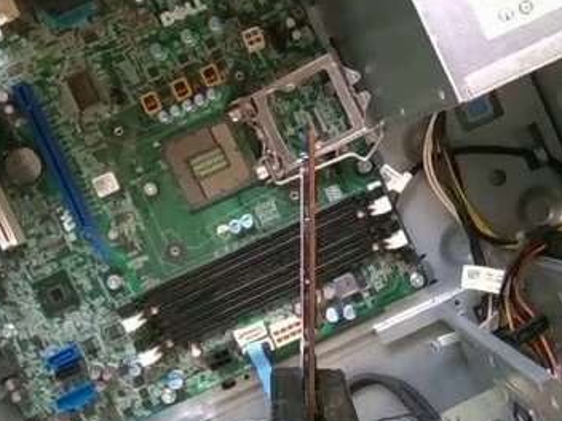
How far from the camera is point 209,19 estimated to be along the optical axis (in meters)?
0.349

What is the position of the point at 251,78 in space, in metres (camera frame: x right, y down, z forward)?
(-0.017, -0.074, 0.354)

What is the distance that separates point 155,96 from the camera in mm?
350

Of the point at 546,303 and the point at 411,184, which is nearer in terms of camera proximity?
the point at 546,303

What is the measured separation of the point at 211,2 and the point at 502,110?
180mm

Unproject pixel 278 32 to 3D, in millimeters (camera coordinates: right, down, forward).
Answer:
(-2, -100, 353)

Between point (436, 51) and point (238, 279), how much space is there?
7.23 inches

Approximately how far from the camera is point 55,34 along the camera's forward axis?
349 millimetres

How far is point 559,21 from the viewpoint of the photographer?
0.719 ft

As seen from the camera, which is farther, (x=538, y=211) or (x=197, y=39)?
(x=538, y=211)

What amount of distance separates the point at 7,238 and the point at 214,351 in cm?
13.1

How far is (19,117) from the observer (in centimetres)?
34.9

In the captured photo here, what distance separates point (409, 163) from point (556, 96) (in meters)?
0.089

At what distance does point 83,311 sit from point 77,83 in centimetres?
13.0

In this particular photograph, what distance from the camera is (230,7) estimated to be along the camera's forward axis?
352 millimetres

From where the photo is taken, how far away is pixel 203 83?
0.353 meters

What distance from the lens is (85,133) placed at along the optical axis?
353 millimetres

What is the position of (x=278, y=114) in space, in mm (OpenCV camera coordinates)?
(-2, -55, 355)

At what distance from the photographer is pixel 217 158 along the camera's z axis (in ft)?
1.166

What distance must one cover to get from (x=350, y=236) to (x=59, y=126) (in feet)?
0.576
